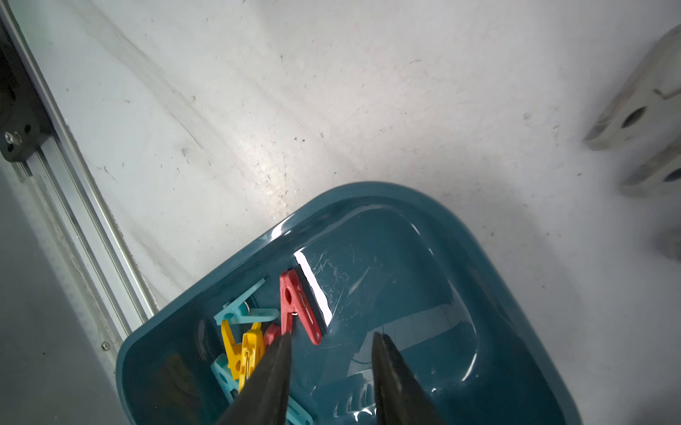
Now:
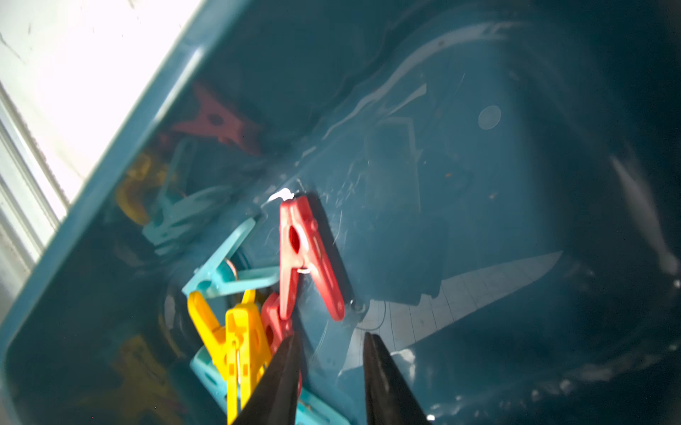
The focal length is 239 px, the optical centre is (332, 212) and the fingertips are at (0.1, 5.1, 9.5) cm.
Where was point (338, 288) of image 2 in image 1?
[316, 323]
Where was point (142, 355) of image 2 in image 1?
[177, 365]
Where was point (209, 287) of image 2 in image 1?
[232, 317]
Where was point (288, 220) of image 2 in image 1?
[284, 285]
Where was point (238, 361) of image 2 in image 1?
[247, 365]
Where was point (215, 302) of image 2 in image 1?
[234, 328]
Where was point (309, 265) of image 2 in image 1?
[297, 310]
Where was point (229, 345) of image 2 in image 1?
[243, 354]
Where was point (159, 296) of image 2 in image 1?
[196, 319]
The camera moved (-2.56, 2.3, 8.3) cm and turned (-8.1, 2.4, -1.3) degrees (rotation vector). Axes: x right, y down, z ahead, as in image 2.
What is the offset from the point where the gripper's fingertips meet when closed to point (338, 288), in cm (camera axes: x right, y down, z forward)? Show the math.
Match in image 1: (316, 323)
Lens distortion: small
Without the rotation = (316, 323) rotated by (8.1, -2.4, 1.3) degrees = (305, 284)
Parallax in x = 305 - 338 = -33 px
Pixels from centre = 305 - 332 = -27 px
Depth = (focal length × move right - pixels from centre × move ahead) / parallax = (239 × (-2.56) - (-27) × 8.3) / (-33) = (-611.84 - (-224.1)) / (-33) = -387.74 / (-33) = 11.7 cm
Right of the camera ≈ 0.3 cm
Down from the camera ≈ 3.5 cm
From the fingertips = (right, down, depth) - fingertips = (0.3, 3.5, 11.7) - (0.1, 5.1, 9.5) = (0.2, -1.6, 2.2) cm
Would the fingertips close on that exact spot? no
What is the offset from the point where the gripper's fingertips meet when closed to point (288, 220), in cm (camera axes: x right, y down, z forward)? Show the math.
Match in image 1: (284, 285)
Lens distortion: small, but non-square pixels can throw off triangulation
Depth ≈ 10.6 cm
Right of the camera = (x - centre x) × depth / focal length = (288 - 332) × 10.6 / 239 = -2.0 cm
Down from the camera = (y - centre y) × depth / focal length = (220 - 212) × 10.6 / 239 = 0.4 cm
From the fingertips = (right, down, depth) - fingertips = (-2.0, 0.4, 10.6) - (0.1, 5.1, 9.5) = (-2.1, -4.7, 1.1) cm
Would the fingertips close on that exact spot? no
